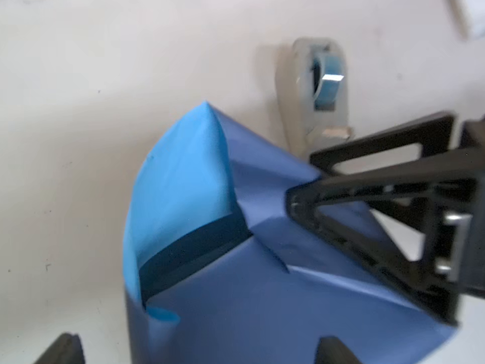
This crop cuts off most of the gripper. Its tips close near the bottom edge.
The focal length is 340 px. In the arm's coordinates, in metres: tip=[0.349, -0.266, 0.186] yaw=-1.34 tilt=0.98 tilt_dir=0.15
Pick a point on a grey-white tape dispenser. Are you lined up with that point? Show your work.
Grey-white tape dispenser: at (314, 93)
Going straight down, the gripper lands at: (170, 360)
Offset right in the image ~ 0.127 m
Offset up in the image ~ 0.211 m
Image right, in the arm's axes = (cos(yaw), sin(yaw)) = (cos(-1.34), sin(-1.34)) = (0.229, -0.973)
Image up, in the arm's axes = (-sin(yaw), cos(yaw)) = (0.973, 0.229)
Move = offset right * image right + offset up * image up = 0.127 * (0.229, -0.973) + 0.211 * (0.973, 0.229) = (0.234, -0.075) m
New position = tip + move = (0.349, -0.266) + (0.234, -0.075) = (0.583, -0.341) m
Length of the move = sqrt(0.234**2 + (-0.075)**2) = 0.246 m
Lined up (within 0.02 m)? 0.246 >= 0.02, so no
